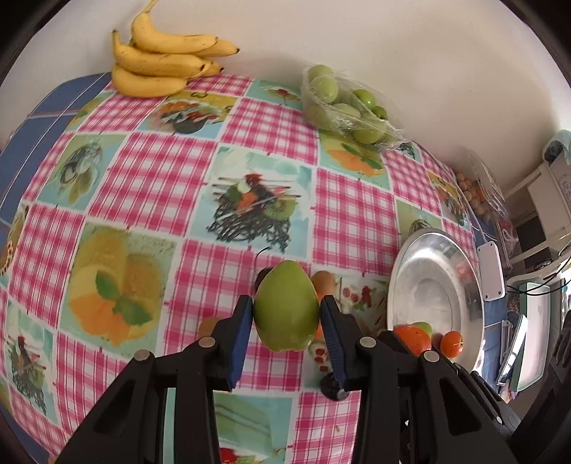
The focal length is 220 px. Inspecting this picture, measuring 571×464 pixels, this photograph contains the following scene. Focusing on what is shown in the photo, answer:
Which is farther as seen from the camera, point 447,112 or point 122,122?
point 447,112

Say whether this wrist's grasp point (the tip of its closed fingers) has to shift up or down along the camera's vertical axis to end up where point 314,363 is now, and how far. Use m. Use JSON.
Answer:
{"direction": "down", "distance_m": 0.074}

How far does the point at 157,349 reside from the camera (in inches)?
5.79

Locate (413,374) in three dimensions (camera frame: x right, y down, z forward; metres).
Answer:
(0.049, 0.050, 0.063)

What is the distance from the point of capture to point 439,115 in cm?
32.1

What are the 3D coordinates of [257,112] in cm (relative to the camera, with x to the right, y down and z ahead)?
(-4.0, -19.6, 27.9)

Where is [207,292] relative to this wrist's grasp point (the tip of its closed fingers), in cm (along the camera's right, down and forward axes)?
(-6.6, 0.6, 4.8)

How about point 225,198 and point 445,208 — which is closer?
point 225,198

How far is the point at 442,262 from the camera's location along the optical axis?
0.269 meters

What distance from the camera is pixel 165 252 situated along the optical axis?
0.178 m

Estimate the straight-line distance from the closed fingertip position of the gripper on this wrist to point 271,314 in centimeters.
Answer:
2.3

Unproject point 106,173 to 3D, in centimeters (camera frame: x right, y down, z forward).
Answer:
(-20.8, -8.4, 18.3)

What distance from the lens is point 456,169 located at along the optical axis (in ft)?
1.337

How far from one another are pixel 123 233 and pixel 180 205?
0.066m

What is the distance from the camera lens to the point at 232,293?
0.184 m

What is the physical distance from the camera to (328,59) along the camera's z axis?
0.910 feet

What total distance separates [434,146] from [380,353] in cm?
52.3

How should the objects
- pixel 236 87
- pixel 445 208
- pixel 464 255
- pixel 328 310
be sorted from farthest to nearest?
1. pixel 445 208
2. pixel 236 87
3. pixel 464 255
4. pixel 328 310

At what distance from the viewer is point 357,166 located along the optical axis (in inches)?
11.13

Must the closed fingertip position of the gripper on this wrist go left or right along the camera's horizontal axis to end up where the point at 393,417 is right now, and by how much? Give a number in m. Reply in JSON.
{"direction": "right", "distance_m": 0.031}

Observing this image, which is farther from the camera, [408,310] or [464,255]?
[464,255]

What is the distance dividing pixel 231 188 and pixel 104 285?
0.533 ft

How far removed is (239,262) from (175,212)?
8.1cm

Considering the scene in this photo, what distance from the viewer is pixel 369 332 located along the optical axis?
20.6 centimetres

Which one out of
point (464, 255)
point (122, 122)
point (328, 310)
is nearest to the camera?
point (328, 310)

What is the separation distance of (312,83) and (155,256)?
294 millimetres

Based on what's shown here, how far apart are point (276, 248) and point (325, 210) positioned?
0.075 m
